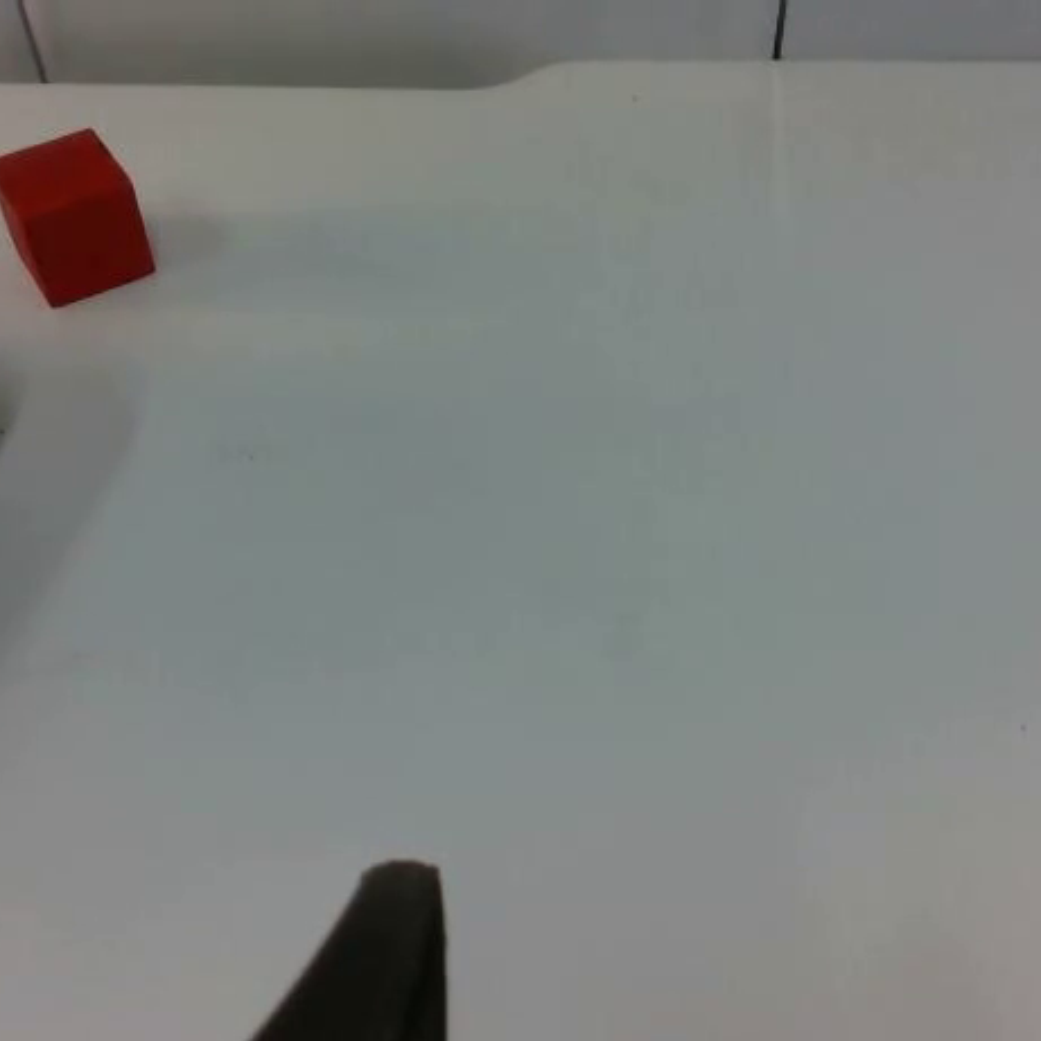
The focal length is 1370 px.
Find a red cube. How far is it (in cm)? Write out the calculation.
Position in the image: (68, 215)
Endpoints: (48, 141), (98, 293)
Size in the image = √((98 − 48)² + (293 − 141)²) = 160 px
Real size ≈ 6.7 cm
Distance from the camera = focal length × real size ÷ size in the image = 1370 × 6.7 ÷ 160 = 57.4 cm
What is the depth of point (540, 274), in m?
0.616
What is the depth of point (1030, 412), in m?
0.549
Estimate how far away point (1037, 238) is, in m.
0.622
